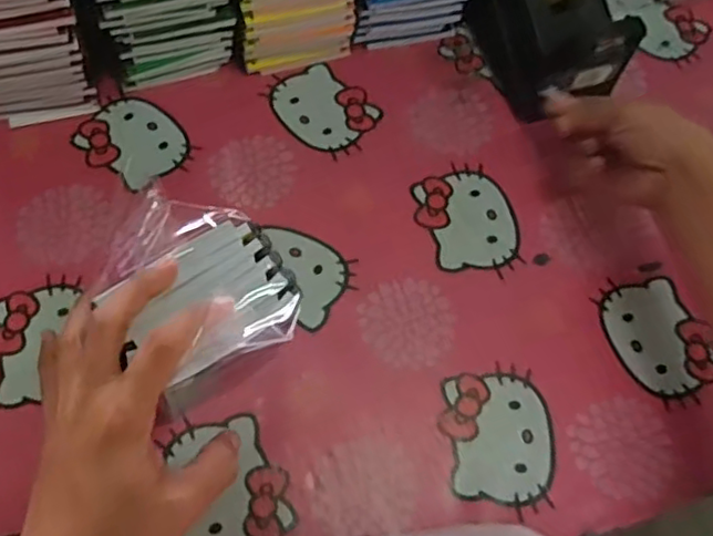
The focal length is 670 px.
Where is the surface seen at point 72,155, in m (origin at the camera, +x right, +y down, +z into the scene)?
(-0.220, -0.086, 0.485)

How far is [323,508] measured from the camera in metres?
0.443

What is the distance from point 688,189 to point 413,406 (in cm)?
21.8

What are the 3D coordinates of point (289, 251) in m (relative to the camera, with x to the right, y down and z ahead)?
(-0.051, -0.013, 0.491)

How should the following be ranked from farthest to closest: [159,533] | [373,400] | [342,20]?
1. [342,20]
2. [373,400]
3. [159,533]

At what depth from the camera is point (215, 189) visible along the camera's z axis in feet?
1.636

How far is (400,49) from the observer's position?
0.567 metres

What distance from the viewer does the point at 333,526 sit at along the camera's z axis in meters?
0.441

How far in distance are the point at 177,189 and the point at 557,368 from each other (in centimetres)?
29.7

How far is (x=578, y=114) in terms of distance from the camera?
0.485 metres

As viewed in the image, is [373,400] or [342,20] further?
[342,20]

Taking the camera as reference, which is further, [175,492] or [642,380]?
[642,380]

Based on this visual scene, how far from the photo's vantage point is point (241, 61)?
52.8 cm

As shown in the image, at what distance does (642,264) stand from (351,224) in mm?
217

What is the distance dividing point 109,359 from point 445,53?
1.333 feet

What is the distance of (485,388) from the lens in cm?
48.9

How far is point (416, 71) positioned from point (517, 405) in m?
0.273

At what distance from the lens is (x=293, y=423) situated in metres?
0.454

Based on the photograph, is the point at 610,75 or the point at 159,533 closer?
the point at 159,533

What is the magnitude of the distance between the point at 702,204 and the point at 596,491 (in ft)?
0.629

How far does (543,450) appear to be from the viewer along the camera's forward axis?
48.3 centimetres

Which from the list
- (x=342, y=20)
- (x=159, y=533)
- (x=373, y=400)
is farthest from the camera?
(x=342, y=20)

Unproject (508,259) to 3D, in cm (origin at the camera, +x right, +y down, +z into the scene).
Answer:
(10.8, -0.9, 52.3)
